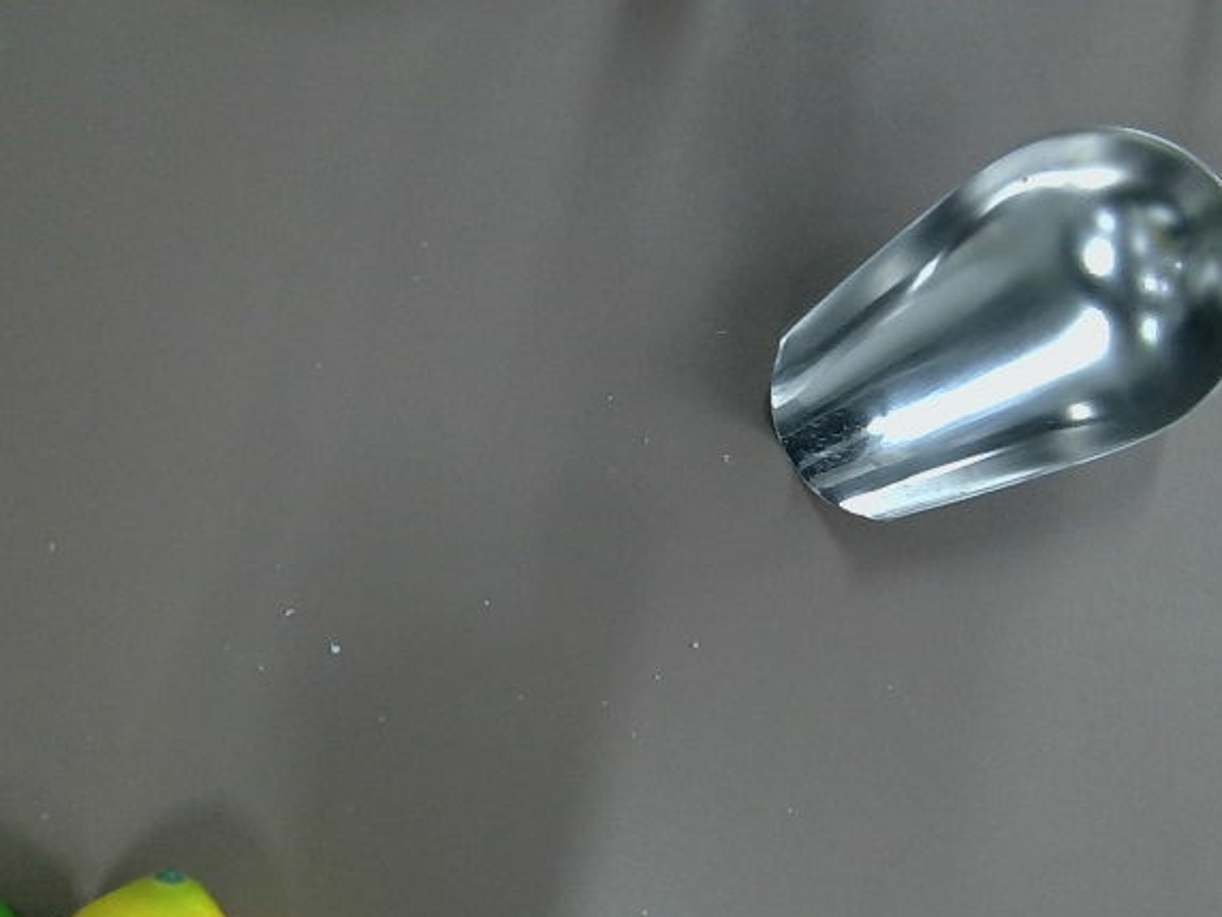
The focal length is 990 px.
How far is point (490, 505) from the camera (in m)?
0.329
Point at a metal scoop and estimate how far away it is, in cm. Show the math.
Position in the image: (1060, 308)
Edges: (1013, 153), (1152, 432)
Size in the image = √((1152 − 1013)² + (432 − 153)²) = 312 px
Physical size ≈ 10.0 cm
Depth = focal length × physical size ÷ size in the image = 990 × 10.0 ÷ 312 = 31.7 cm
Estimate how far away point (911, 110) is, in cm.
34.1
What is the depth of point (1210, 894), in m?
0.321
